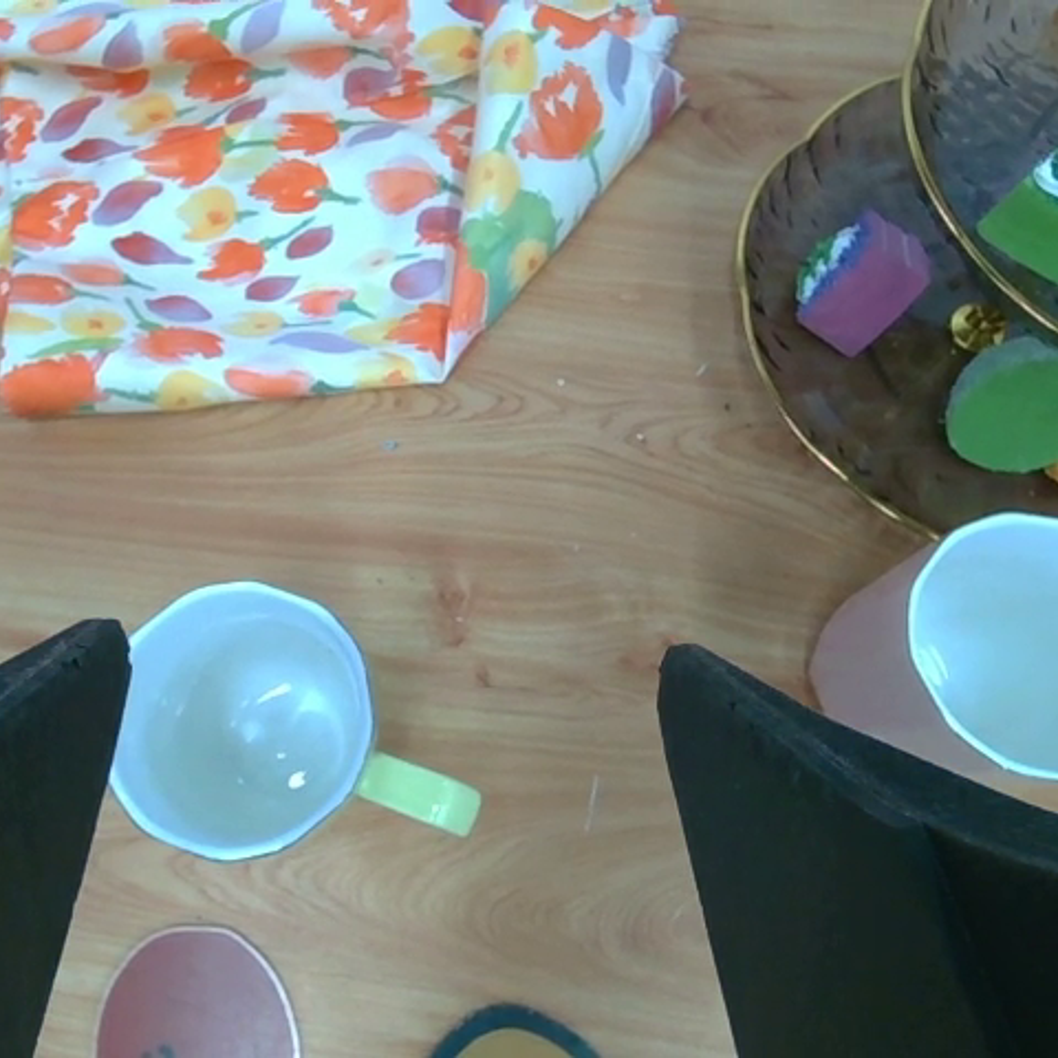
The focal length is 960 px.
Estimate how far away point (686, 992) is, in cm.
36.1
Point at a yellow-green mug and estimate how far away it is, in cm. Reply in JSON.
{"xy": [245, 754], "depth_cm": 38.2}
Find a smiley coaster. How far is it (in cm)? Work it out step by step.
Position in the image: (195, 1003)
Opposite edges: (109, 991), (285, 991)
Size in the image = 285 - 109 = 176 px
Real size: about 6.9 cm
Depth = focal length * real size / size in the image = 960 * 6.9 / 176 = 37.6 cm
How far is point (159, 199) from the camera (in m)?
0.462
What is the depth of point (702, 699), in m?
0.127
